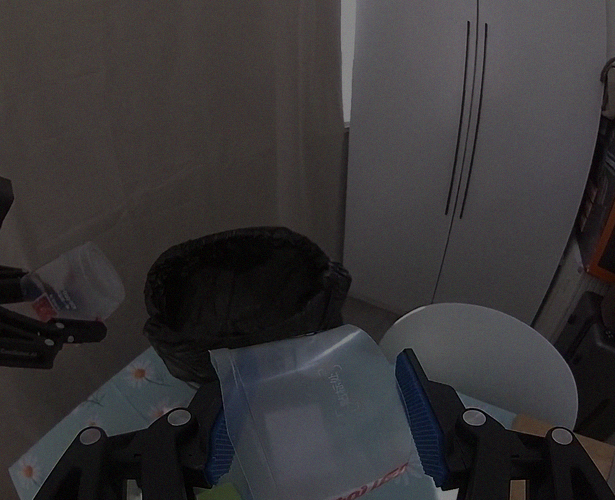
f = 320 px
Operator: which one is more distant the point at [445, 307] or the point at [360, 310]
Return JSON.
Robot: {"estimate": "point at [360, 310]"}
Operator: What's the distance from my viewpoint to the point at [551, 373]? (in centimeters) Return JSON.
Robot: {"estimate_cm": 36.7}
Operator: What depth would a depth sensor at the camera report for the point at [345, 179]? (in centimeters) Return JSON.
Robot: {"estimate_cm": 141.9}
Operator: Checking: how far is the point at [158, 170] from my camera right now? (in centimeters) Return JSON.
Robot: {"estimate_cm": 64.8}
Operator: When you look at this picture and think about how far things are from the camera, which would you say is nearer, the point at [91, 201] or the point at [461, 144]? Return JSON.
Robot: {"estimate": "point at [91, 201]"}
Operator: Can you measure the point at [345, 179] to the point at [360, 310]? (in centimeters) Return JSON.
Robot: {"estimate_cm": 67.9}
